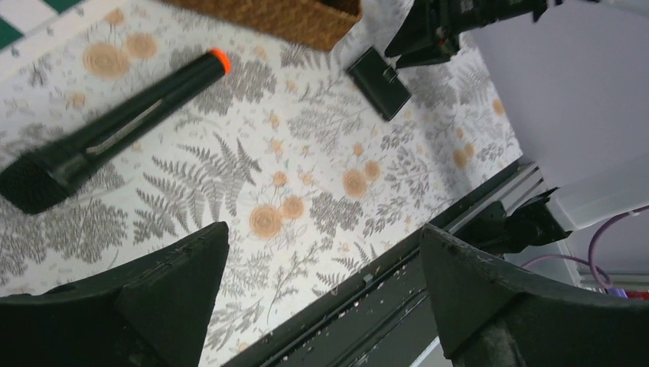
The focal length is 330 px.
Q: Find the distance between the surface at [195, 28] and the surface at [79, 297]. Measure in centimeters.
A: 41.2 cm.
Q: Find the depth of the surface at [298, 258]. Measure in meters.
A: 0.402 m.
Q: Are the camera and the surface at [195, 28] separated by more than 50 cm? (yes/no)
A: No.
